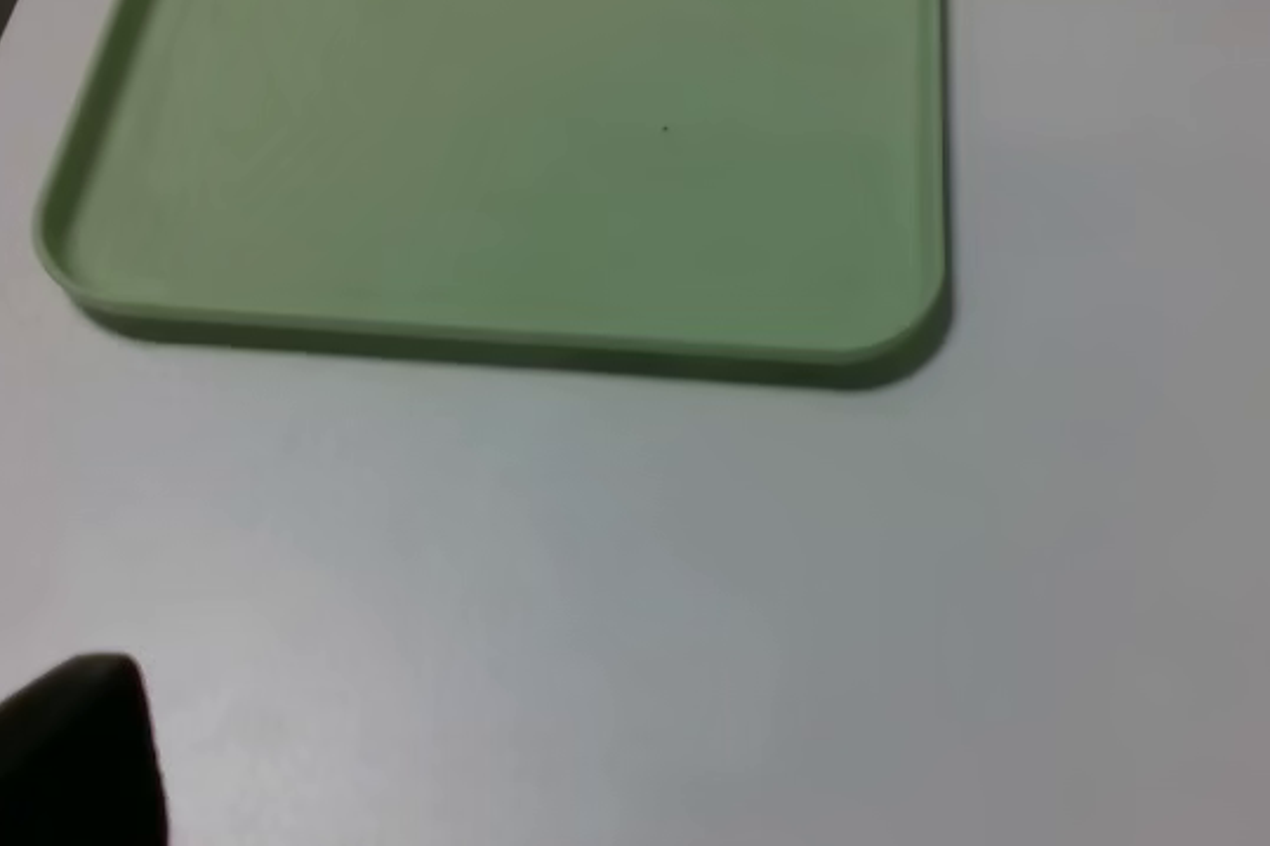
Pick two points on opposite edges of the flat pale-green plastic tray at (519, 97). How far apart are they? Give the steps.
Actual size ~ 27.6 cm
Edge pixels: (81, 102), (946, 102)
Apparent size = 946 - 81 = 865 px
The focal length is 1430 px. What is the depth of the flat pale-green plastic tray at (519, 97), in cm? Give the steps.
Distance from the camera = focal length * actual size / apparent size = 1430 * 27.6 / 865 = 45.6 cm
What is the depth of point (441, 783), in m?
0.356
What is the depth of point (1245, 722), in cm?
36.6
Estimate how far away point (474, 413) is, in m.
0.411
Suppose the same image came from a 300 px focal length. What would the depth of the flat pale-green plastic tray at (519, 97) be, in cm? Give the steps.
Distance from the camera = focal length * actual size / apparent size = 300 * 27.6 / 865 = 9.6 cm
